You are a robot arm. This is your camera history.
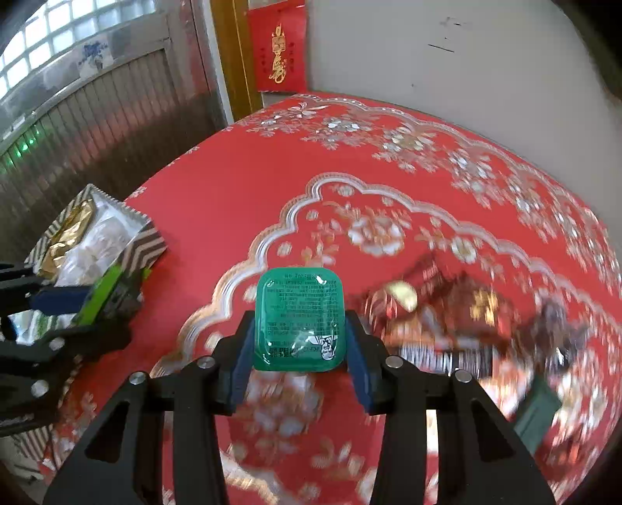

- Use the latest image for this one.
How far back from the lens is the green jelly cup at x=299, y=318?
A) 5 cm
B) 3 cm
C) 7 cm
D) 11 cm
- D)
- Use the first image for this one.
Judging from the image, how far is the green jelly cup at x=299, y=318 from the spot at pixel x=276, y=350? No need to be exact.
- 2 cm
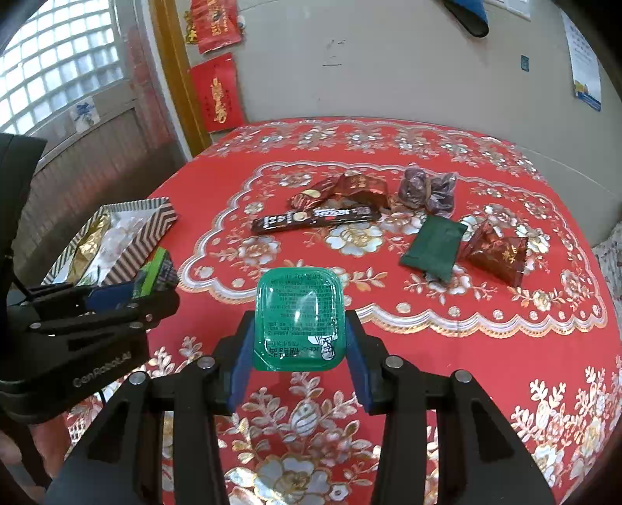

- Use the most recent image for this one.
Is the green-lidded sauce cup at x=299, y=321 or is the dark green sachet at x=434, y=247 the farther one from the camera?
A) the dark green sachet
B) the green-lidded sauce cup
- A)
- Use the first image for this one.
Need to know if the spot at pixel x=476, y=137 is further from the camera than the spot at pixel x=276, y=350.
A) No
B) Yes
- B)
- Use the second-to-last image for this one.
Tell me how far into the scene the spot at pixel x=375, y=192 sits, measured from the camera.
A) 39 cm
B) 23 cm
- B)
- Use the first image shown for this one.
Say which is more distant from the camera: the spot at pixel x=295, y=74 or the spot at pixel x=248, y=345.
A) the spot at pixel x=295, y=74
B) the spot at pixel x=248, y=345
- A)
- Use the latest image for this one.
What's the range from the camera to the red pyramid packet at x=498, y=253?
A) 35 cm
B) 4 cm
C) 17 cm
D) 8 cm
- C)
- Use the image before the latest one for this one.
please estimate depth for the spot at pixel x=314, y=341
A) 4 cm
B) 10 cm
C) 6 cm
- B)
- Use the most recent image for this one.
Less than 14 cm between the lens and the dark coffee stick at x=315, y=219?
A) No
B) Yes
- A)
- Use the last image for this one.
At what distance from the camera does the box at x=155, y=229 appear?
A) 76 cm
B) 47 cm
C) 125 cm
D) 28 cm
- D)
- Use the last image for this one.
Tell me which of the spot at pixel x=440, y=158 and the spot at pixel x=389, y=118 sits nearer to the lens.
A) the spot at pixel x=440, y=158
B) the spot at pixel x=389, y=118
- A)
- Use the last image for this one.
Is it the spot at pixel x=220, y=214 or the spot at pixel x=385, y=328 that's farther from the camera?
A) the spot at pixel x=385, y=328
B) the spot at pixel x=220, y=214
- B)
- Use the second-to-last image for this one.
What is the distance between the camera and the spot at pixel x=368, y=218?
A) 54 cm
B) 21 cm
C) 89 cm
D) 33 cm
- B)
